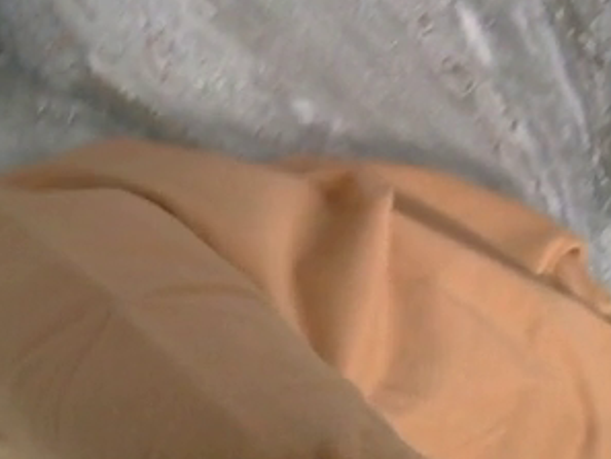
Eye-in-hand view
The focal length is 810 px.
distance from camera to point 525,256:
33.4 cm.
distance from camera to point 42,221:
20.3 cm.
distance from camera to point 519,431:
32.4 cm.
